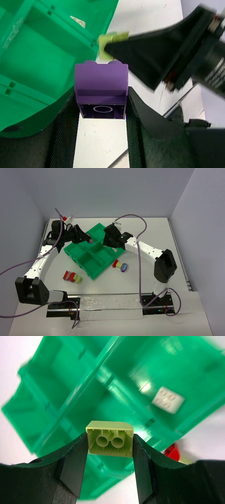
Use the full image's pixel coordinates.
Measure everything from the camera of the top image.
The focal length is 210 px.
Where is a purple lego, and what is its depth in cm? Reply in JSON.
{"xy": [101, 86], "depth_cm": 12.0}
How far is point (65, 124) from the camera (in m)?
0.10
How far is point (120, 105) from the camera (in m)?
0.14
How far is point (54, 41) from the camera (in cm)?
37.2
